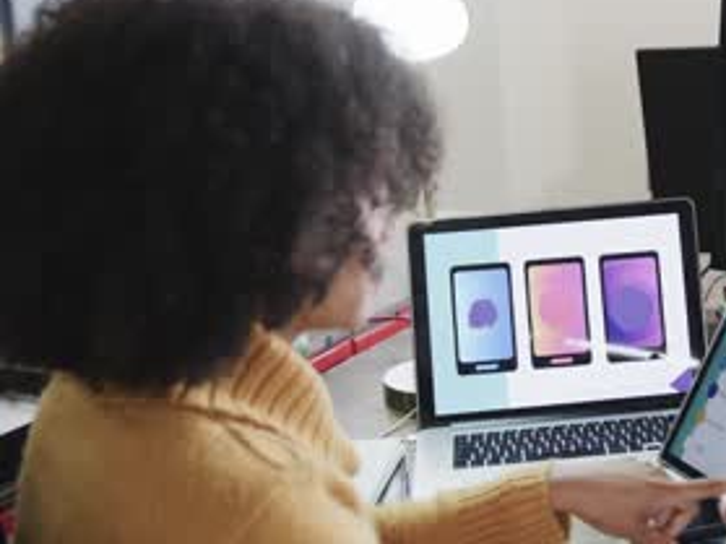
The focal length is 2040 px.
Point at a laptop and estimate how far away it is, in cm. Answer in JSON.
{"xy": [550, 337], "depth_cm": 246.0}
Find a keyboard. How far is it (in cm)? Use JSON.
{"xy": [560, 441], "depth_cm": 237.4}
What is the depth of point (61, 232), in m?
1.751
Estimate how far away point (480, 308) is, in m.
2.468
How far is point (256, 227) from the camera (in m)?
1.761
